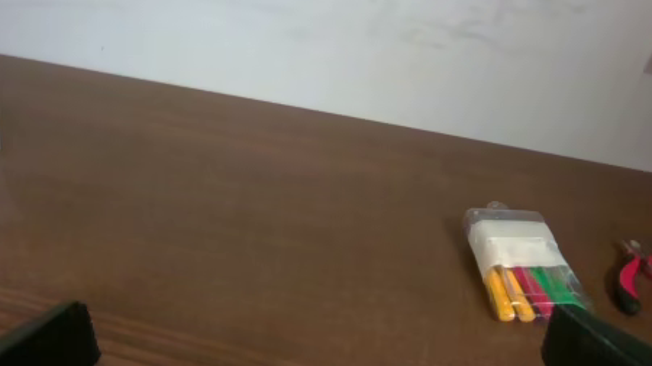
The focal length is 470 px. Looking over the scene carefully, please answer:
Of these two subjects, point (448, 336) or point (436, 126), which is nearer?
point (448, 336)

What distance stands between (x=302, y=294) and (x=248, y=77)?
0.369m

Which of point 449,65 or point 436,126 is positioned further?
point 436,126

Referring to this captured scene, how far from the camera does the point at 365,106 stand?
0.628m

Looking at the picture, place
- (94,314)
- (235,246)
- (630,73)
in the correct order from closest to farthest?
(94,314) → (235,246) → (630,73)

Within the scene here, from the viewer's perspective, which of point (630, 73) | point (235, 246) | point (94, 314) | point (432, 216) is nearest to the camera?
point (94, 314)

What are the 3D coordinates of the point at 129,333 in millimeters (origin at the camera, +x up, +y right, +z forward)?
(-93, -122, 293)

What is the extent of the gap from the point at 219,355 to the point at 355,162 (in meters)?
0.282

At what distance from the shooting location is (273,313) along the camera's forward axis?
32.5 centimetres

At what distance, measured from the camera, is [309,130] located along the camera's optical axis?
0.574 meters

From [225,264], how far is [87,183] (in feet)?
0.527

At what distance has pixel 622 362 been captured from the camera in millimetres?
74

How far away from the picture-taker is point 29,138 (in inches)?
18.19

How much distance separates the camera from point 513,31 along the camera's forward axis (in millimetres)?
558

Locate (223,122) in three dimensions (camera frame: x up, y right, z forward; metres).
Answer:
(0.073, -0.123, 0.558)

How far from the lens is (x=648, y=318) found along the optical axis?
14.97 inches

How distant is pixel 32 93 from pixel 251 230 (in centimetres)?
35.6

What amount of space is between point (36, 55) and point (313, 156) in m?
0.439

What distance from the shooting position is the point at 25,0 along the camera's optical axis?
600 millimetres

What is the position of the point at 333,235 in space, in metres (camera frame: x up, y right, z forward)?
(-0.044, 0.006, 0.408)

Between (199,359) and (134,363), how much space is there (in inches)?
1.45

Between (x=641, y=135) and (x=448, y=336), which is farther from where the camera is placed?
(x=641, y=135)

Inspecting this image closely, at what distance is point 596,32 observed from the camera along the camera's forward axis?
21.58 inches
